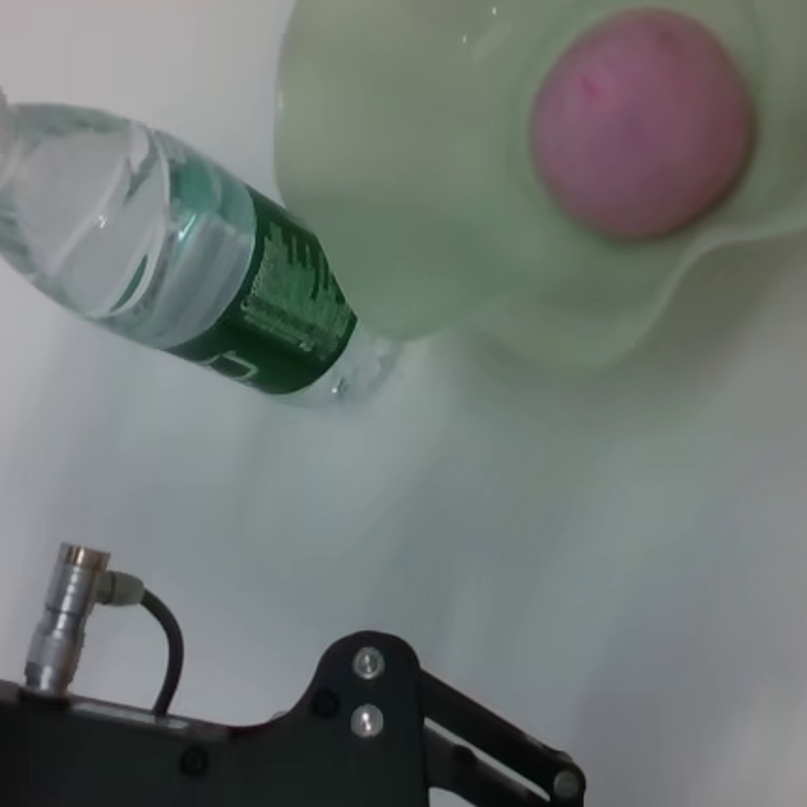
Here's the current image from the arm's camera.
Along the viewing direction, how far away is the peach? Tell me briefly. The depth is 0.321 m.
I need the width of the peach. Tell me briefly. It's about 0.064 m across.
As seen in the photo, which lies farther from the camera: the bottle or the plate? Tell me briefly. The plate.
